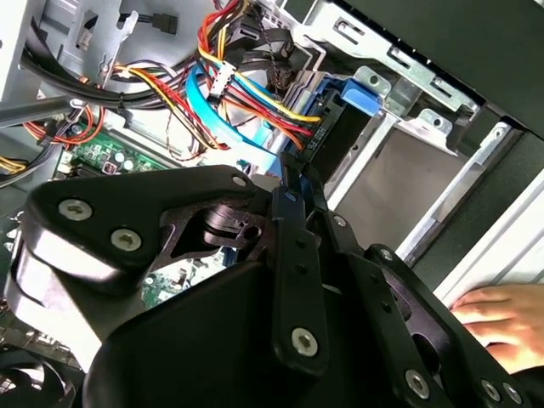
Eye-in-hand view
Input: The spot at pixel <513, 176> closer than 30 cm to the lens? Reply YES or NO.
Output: YES
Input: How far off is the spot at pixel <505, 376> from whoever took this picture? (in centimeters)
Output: 8.6 cm
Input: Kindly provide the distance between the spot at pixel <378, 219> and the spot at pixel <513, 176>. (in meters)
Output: 0.107 m
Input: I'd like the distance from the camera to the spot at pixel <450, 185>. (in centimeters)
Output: 15.4 cm
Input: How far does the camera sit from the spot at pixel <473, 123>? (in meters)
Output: 0.142 m
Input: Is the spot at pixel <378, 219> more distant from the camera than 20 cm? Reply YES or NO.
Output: YES
